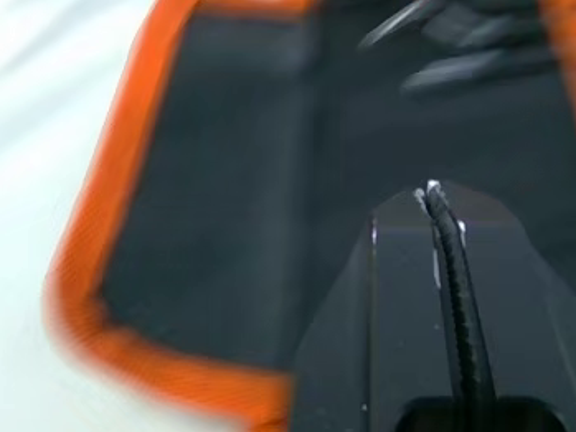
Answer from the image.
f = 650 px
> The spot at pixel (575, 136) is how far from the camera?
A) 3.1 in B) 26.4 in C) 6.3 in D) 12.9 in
C) 6.3 in
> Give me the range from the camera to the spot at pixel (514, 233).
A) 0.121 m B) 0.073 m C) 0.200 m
B) 0.073 m
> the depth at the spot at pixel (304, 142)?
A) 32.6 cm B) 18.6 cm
B) 18.6 cm
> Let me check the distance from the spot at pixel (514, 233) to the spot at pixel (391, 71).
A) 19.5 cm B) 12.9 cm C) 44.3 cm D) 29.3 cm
B) 12.9 cm
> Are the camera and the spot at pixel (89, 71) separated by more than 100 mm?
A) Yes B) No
A) Yes
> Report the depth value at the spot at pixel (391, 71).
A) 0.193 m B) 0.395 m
A) 0.193 m
